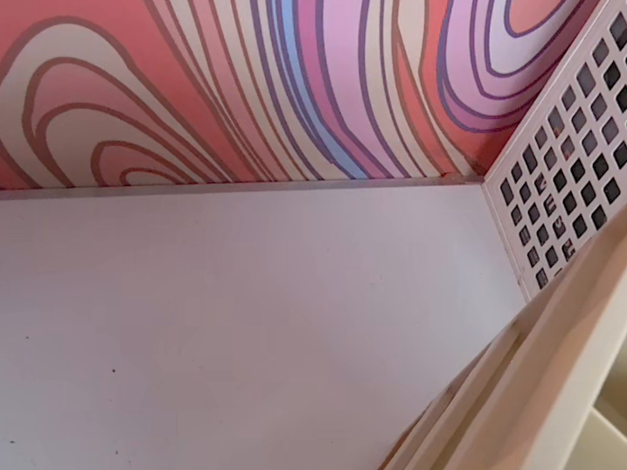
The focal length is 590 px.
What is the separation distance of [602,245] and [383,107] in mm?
353

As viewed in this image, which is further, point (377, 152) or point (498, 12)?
point (377, 152)

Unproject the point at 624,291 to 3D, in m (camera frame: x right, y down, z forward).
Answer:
(0.067, 0.010, 0.116)

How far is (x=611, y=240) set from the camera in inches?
5.71

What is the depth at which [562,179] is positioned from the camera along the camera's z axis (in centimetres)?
44.1

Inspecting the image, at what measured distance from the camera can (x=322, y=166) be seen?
20.15 inches

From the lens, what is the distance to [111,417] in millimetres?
366

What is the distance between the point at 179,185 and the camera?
485 mm

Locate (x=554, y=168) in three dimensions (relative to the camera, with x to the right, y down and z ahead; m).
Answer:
(0.191, -0.053, 0.450)

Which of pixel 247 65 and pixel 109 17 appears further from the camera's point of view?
pixel 247 65

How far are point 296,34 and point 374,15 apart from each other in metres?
0.053

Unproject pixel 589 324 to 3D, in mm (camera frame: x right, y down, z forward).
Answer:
(57, 17, 112)

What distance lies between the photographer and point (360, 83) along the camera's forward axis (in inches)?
18.17

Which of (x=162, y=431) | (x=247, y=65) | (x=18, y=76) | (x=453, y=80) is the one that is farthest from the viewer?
(x=453, y=80)

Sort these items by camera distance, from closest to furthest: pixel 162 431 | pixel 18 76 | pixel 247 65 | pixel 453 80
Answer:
pixel 162 431, pixel 18 76, pixel 247 65, pixel 453 80

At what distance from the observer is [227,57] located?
1.379 feet

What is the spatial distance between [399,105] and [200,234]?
176 millimetres

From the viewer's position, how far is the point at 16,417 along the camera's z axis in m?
0.357

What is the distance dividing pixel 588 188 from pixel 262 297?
249mm

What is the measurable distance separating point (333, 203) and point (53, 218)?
0.601ft

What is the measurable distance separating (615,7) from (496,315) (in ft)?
0.764

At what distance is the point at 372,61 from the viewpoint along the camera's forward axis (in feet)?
1.478

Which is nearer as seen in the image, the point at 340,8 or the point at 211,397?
the point at 211,397
